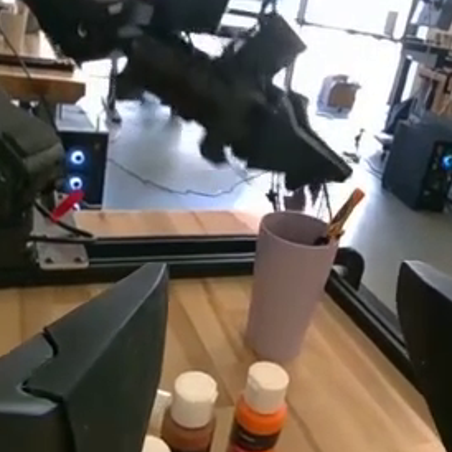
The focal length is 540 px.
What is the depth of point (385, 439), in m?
0.452
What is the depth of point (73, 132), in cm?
219.8
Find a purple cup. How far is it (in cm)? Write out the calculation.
Pixel: (289, 286)
Endpoints: (252, 275), (321, 299)
Apparent span = sqrt((321 - 252)^2 + (299 - 275)^2) = 73 px
Actual span: about 6.9 cm
Depth = focal length * actual span / apparent span = 540 * 6.9 / 73 = 51.0 cm
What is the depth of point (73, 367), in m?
0.064
